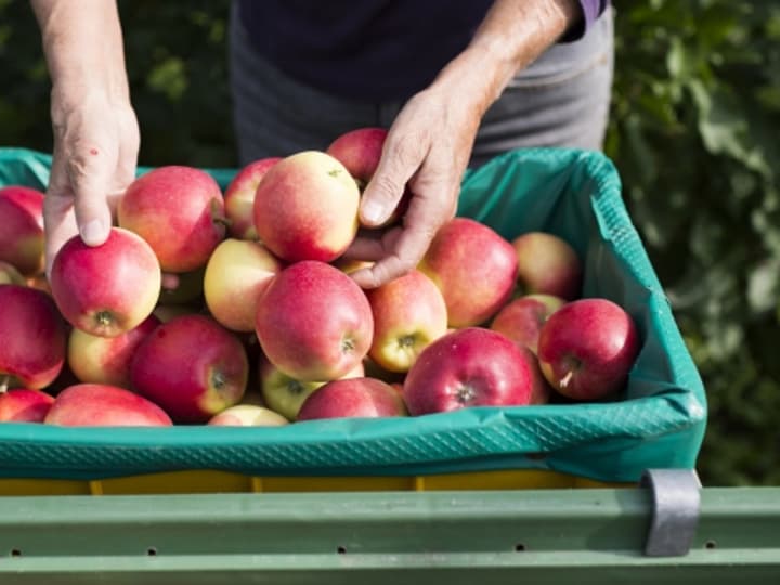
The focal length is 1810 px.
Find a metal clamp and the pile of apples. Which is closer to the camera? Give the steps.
Metal clamp: at (672, 510), depth ≈ 103.8 cm
Pile of apples: at (256, 312), depth ≈ 125.4 cm
Compare the depths: 103.8 < 125.4
Closer to the camera: metal clamp
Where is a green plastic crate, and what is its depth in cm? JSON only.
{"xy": [294, 447], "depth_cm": 110.3}
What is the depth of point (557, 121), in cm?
157.7
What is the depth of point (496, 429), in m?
1.098
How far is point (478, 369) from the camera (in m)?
1.198
